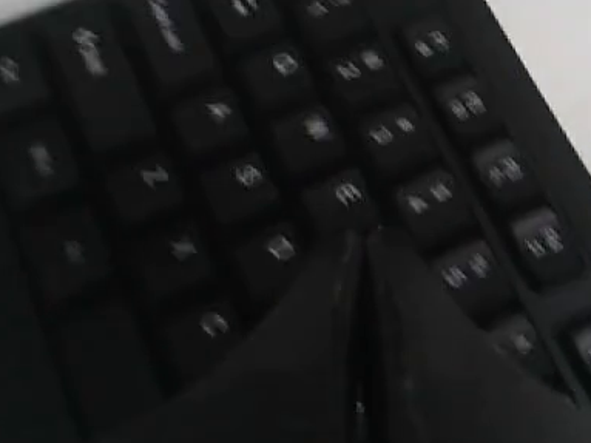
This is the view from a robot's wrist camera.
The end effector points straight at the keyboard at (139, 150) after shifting 49 millimetres to the left and 5 millimetres up.
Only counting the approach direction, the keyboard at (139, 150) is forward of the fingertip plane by 60 millimetres.
